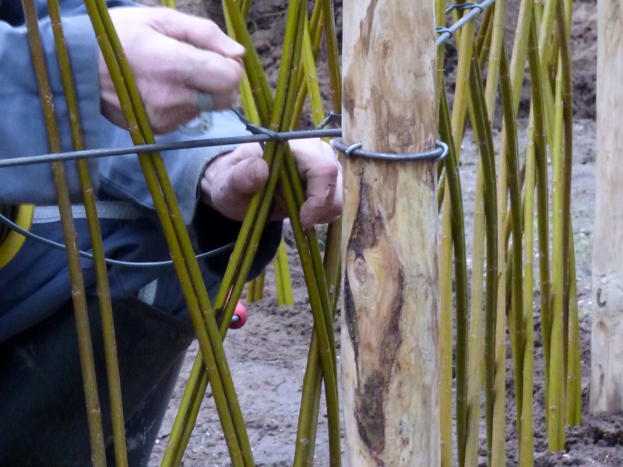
<question>How far off is the green willow rod at (x=540, y=194) from whoever took this picture? Tell me briefly.</question>
<answer>About 1.23 m.</answer>
